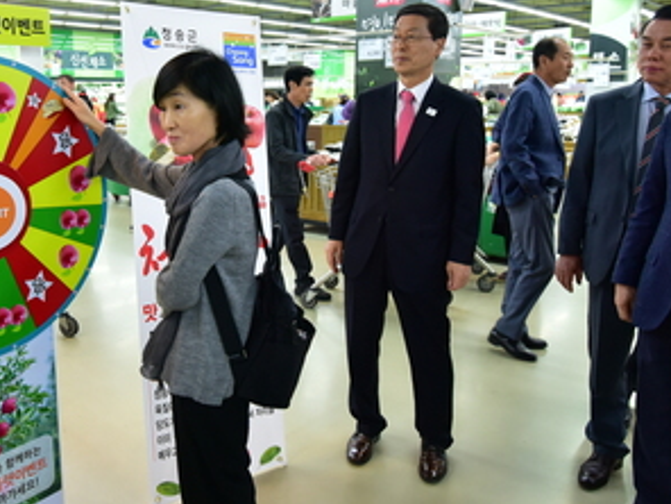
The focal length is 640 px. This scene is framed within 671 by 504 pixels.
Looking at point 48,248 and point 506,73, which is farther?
point 506,73

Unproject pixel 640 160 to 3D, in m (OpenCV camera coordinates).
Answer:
(1.14, -0.36, 2.67)

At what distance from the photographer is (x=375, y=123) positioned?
2.66m

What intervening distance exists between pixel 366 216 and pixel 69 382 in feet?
6.72

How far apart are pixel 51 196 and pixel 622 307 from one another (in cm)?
194

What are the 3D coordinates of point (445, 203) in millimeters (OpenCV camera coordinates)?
(406, -200, 2607)

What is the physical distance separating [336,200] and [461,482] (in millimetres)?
1272

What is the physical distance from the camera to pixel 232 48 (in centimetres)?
247

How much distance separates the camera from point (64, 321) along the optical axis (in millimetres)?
4221

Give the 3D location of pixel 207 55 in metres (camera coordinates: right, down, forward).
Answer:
(-0.31, -0.47, 1.49)

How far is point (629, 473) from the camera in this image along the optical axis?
3027 mm

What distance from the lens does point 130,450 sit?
2911 mm

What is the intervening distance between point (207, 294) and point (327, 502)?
1.44 m

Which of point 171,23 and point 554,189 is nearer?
point 171,23

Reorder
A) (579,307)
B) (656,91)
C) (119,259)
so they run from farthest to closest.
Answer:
(119,259)
(579,307)
(656,91)

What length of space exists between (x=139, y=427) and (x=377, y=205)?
1.61 metres

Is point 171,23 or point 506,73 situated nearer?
point 171,23

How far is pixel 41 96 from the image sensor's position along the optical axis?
5.40 feet

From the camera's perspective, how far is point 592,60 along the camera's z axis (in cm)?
1383

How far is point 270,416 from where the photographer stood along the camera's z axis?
2.75 m

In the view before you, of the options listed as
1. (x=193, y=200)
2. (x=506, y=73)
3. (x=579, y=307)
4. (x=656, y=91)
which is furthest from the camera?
(x=506, y=73)

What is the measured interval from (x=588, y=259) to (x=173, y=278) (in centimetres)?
194

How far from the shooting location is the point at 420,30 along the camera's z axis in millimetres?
2483
